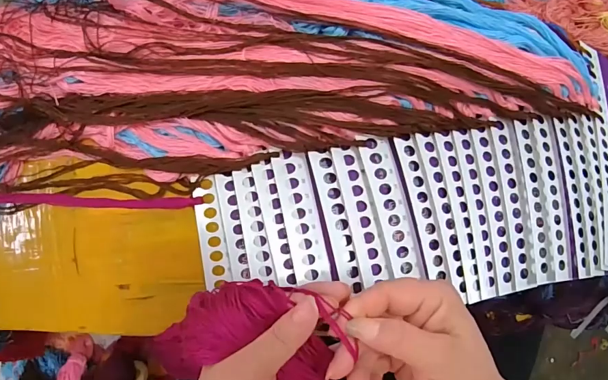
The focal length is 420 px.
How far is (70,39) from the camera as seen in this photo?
33.1 cm

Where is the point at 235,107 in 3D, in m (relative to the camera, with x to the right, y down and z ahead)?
(-0.056, -0.070, 0.346)

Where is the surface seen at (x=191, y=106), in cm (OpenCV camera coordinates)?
(-9.3, -7.4, 34.8)

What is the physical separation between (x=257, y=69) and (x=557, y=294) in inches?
14.04

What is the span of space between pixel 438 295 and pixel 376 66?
19.9 cm

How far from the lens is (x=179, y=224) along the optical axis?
0.380m

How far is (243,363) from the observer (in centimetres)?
19.9

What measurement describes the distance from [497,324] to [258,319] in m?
0.290

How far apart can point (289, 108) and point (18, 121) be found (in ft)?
0.872

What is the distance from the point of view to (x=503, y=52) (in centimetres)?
33.9

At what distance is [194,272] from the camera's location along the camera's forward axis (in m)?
0.381

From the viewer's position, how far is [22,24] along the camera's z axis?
1.045 feet

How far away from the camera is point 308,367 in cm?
22.6

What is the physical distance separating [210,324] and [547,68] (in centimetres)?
36.2

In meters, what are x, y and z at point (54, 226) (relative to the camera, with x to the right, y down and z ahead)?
(-0.251, 0.030, 0.370)

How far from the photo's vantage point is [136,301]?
37.6cm

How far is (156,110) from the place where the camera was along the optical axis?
0.351m
